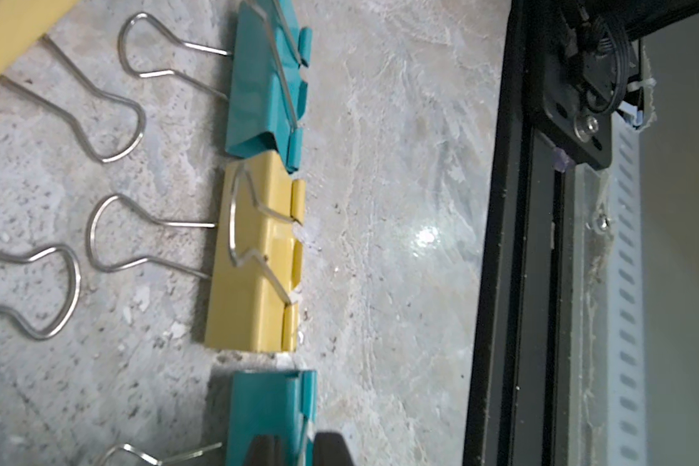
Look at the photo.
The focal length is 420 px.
Check whether the end effector's approach axis comes within 2 cm of the teal binder clip at <265, 408>. Answer: yes
